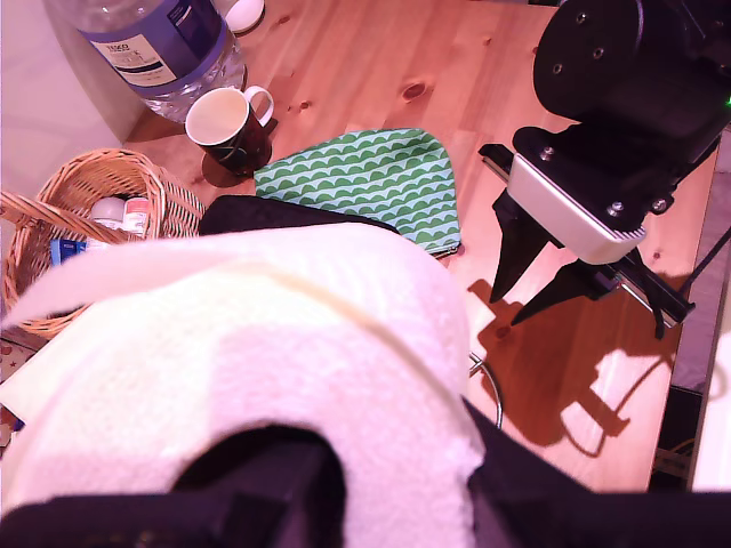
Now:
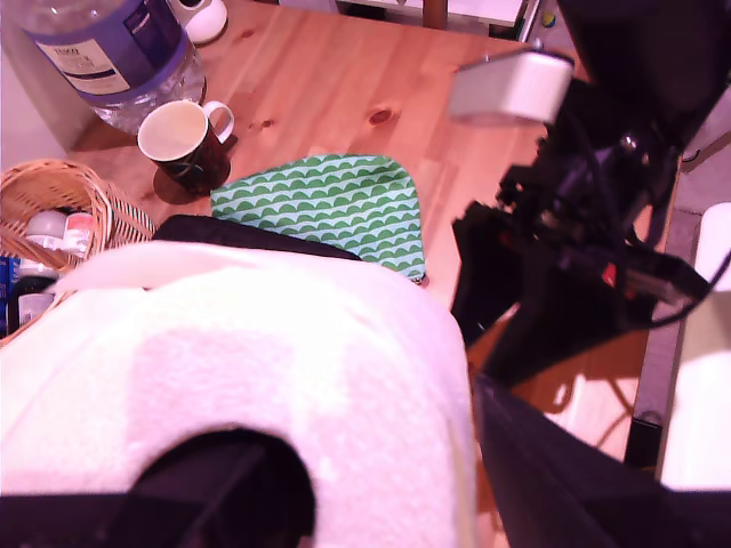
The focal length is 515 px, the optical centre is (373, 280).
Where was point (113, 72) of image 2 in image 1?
[160, 64]
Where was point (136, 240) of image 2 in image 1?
[188, 220]
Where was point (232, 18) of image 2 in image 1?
[269, 5]
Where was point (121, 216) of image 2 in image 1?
[173, 198]
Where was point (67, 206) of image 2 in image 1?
[125, 192]
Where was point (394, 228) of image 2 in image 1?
[429, 199]
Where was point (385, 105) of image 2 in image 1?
[419, 79]
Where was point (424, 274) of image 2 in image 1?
[459, 243]
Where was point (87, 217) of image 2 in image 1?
[143, 201]
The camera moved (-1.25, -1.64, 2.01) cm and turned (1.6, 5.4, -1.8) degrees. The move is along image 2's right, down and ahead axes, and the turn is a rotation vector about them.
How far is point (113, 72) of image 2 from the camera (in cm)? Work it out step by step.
In image 1: (160, 64)
Lens distortion: small
Corrected for the turn = (160, 64) rotated by (-1.6, -5.4, 1.8) degrees = (111, 64)
Disparity in y = 64 − 72 = -8 px, too small to triangulate
Estimated depth ≈ 57.6 cm
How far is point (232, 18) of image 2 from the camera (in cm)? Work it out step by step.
In image 1: (269, 5)
Lens distortion: small
Corrected for the turn = (269, 5) rotated by (-1.6, -5.4, 1.8) degrees = (228, 13)
Disparity in y = 13 − 18 = -5 px, too small to triangulate
Estimated depth ≈ 75.5 cm
